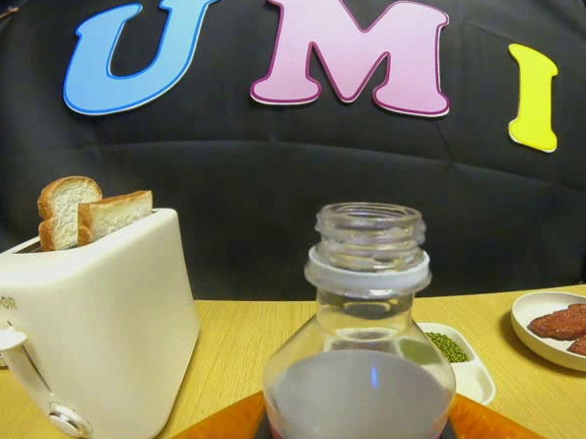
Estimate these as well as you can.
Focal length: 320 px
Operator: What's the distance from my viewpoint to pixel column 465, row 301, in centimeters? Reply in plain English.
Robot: In this image, the depth of pixel column 465, row 301 is roughly 41.7 centimeters.
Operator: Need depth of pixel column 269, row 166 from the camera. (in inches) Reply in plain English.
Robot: The depth of pixel column 269, row 166 is 20.6 inches.
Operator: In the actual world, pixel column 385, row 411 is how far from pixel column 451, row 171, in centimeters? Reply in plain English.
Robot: As the crow flies, pixel column 385, row 411 to pixel column 451, row 171 is 57.7 centimeters.
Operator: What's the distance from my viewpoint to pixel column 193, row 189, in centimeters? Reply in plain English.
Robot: The distance from the camera to pixel column 193, row 189 is 51.8 centimeters.
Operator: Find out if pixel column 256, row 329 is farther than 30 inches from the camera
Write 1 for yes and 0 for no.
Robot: 0
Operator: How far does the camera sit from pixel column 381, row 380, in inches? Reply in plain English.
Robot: Relative to the camera, pixel column 381, row 380 sits at a depth of 2.9 inches.
